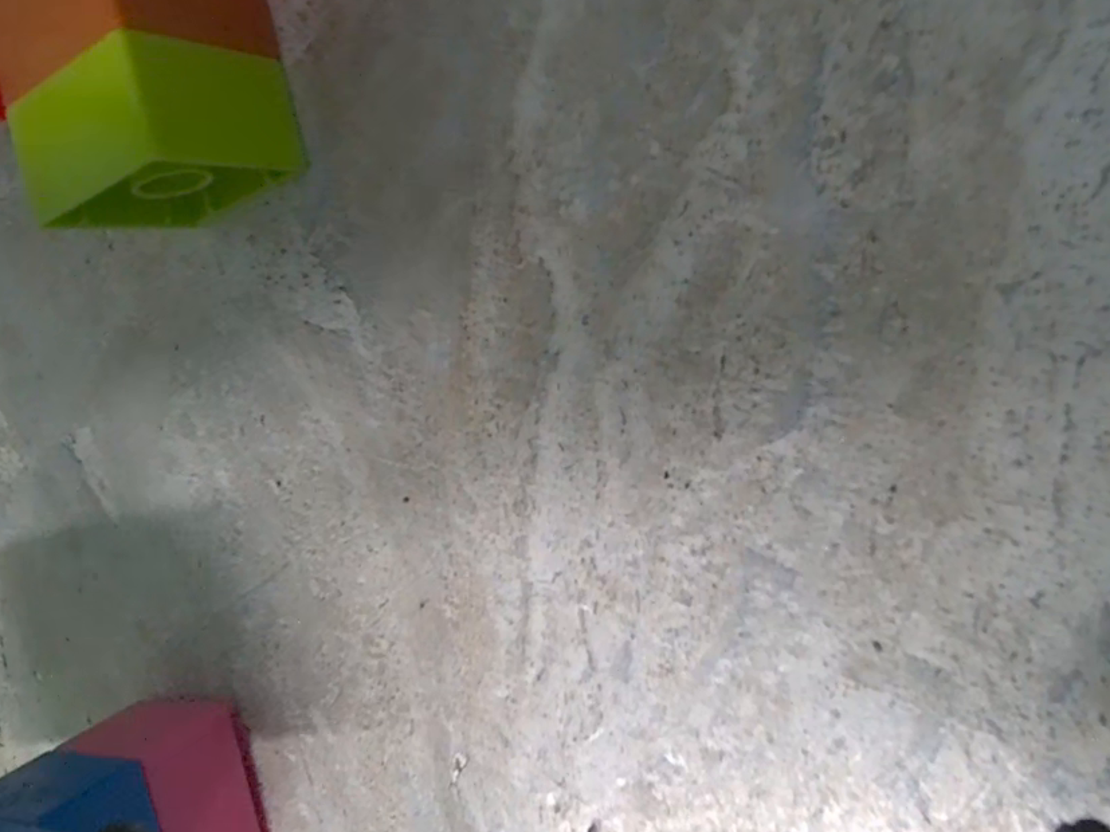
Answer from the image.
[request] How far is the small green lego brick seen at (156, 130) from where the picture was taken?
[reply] Close to 137mm.
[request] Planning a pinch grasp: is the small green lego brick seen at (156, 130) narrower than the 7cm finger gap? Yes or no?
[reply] yes
